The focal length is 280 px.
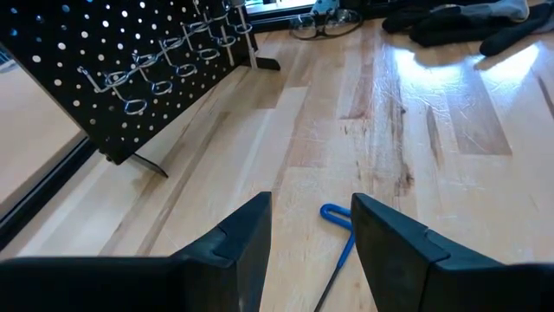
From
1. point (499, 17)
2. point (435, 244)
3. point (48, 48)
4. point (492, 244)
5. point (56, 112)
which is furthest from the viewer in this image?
point (56, 112)

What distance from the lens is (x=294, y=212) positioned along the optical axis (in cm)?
27.3

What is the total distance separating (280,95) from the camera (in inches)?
16.65

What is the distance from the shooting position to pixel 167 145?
1.309 feet

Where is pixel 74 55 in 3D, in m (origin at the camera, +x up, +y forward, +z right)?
(0.108, 0.287, -0.213)

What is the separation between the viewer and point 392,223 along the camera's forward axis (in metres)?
0.078

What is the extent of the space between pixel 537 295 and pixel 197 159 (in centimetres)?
35.6

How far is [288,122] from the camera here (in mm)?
374

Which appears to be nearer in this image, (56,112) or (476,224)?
(476,224)

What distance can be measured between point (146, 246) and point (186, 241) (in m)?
0.044

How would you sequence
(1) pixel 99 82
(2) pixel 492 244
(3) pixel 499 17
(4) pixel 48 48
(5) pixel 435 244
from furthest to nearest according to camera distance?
(3) pixel 499 17
(1) pixel 99 82
(4) pixel 48 48
(2) pixel 492 244
(5) pixel 435 244

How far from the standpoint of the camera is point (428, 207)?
0.245 metres

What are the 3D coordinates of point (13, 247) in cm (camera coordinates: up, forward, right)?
(-10.4, 32.6, -31.2)

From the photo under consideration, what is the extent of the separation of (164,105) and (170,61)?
5.9 centimetres

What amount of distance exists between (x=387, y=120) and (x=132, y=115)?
0.313 m

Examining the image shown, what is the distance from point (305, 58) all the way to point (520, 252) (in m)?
0.395

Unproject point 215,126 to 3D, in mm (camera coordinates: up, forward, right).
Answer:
(47, 405, -92)

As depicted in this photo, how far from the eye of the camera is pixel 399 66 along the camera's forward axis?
0.407 metres

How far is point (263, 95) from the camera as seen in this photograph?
433 mm

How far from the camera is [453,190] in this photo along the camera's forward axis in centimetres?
25.1

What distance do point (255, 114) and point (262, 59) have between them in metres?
0.141

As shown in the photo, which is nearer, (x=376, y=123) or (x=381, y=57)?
(x=376, y=123)

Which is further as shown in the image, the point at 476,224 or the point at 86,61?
the point at 86,61
